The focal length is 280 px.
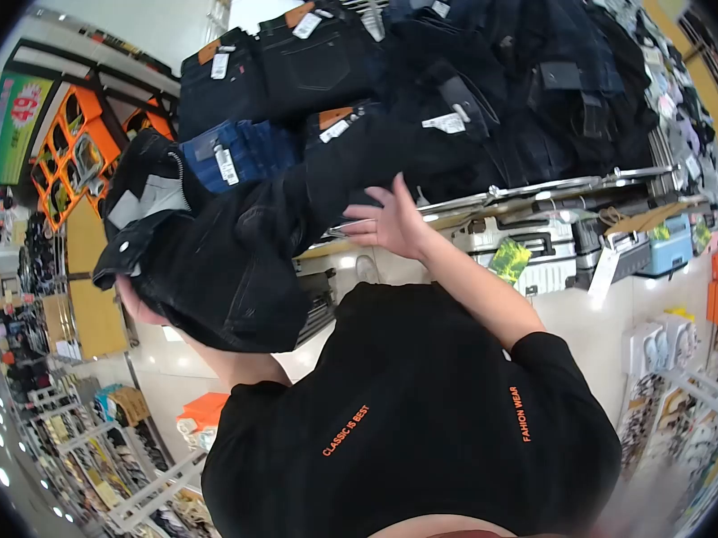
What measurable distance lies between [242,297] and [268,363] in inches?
6.77

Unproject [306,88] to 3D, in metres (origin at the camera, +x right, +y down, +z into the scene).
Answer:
(-0.133, -0.448, 0.571)

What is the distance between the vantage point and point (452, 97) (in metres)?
0.479

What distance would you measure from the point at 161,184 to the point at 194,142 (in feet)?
1.350

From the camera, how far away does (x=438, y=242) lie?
0.405 meters

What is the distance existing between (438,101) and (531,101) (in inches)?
8.25

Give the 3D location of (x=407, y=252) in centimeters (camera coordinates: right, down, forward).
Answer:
(8.0, -2.7, 45.4)

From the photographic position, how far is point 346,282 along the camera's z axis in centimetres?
149.2

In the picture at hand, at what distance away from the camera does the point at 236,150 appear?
20.85 inches

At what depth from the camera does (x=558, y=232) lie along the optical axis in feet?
2.320

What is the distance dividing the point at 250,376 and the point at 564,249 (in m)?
0.920

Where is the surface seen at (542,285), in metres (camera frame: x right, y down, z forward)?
(0.576, 0.053, 0.730)

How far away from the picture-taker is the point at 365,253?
1.473 m

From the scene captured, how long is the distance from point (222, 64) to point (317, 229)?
65.1 centimetres

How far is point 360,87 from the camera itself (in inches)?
22.45

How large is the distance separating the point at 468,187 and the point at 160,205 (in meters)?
0.553

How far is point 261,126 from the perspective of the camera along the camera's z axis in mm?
585

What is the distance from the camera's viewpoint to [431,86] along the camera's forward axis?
1.602 ft

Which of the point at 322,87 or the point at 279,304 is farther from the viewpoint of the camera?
the point at 322,87
